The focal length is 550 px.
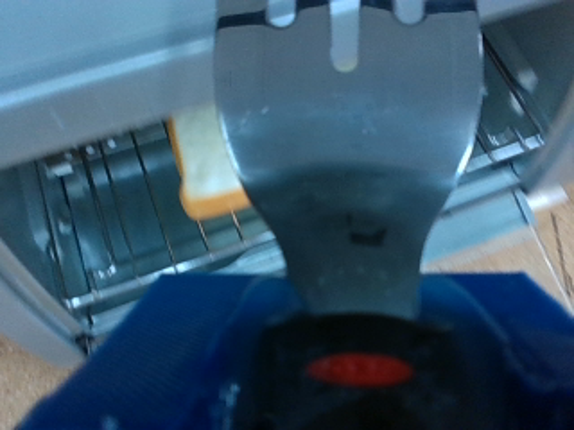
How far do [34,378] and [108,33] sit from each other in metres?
0.28

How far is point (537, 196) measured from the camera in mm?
364

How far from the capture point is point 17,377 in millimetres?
373

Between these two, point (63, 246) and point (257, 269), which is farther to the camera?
point (257, 269)

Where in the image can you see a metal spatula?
(350, 126)

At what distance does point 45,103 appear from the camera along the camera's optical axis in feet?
0.59

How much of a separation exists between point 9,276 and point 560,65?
278 mm

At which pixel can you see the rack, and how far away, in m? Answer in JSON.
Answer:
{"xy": [108, 215], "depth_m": 0.286}

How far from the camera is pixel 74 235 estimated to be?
0.28 meters

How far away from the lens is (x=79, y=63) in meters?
0.18

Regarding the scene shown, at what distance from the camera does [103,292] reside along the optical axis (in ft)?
0.87

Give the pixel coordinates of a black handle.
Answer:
[350, 368]

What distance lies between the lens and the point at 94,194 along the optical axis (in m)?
0.29

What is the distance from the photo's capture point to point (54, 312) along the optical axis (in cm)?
26.1

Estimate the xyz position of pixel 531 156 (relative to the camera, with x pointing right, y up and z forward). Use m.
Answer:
(0.142, 0.035, 0.334)

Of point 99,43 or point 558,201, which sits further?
point 558,201

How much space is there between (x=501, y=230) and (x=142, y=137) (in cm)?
23.1

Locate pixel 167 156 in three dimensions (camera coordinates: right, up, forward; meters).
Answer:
(-0.070, 0.031, 0.297)

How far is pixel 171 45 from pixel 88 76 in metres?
0.03

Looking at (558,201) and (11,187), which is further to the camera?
(558,201)
